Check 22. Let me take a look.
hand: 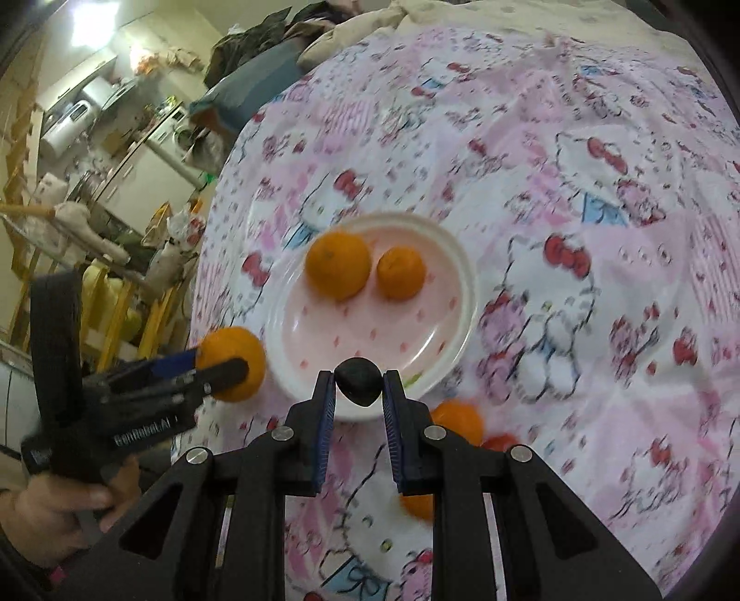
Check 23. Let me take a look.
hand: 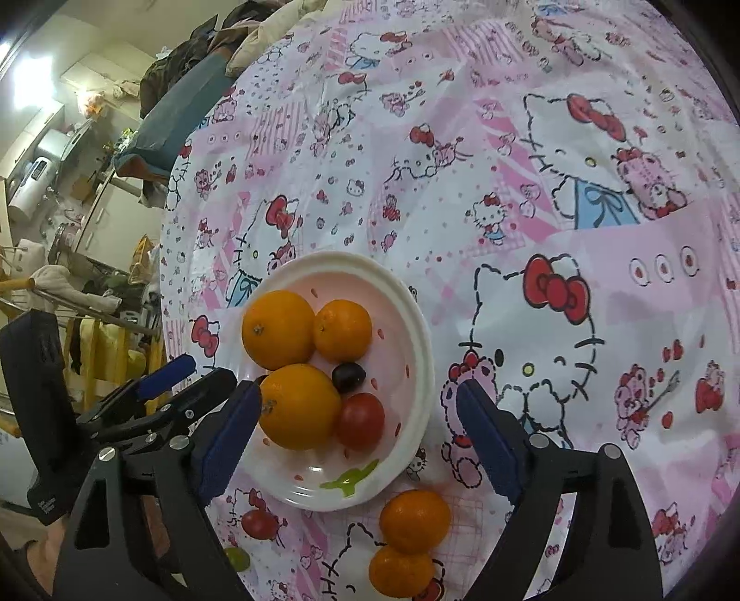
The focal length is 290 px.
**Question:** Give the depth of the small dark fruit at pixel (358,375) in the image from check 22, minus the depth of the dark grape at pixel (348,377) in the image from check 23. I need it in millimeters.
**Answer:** -71 millimeters

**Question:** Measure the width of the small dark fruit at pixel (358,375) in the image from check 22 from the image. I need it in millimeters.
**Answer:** 22 millimeters

